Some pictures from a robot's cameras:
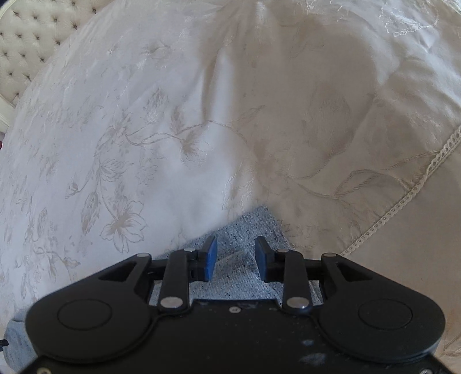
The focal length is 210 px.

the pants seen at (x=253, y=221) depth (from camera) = 190mm
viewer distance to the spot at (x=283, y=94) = 189mm
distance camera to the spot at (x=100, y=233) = 239mm
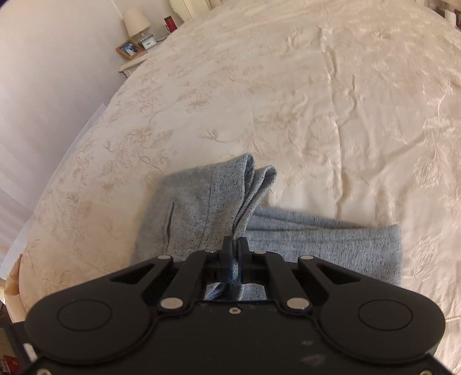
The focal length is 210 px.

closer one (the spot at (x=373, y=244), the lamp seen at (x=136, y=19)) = the spot at (x=373, y=244)
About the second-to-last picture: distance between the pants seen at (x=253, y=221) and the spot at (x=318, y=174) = 70mm
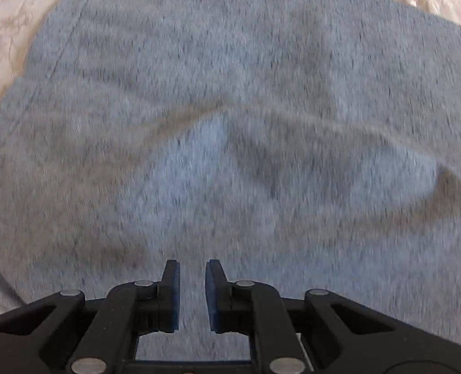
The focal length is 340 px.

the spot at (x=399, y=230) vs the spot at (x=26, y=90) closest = the spot at (x=399, y=230)
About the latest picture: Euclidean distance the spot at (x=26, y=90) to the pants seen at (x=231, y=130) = 206mm
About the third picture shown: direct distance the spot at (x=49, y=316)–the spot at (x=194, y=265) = 122mm
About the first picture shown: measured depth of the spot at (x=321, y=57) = 150mm
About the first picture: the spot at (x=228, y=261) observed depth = 186mm
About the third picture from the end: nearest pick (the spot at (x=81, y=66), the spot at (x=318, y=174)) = the spot at (x=318, y=174)
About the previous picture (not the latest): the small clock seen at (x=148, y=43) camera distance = 1294mm
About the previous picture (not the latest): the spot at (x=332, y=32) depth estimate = 508mm
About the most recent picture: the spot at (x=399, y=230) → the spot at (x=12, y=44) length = 425mm
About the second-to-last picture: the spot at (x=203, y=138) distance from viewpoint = 378mm
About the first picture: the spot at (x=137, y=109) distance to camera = 294mm
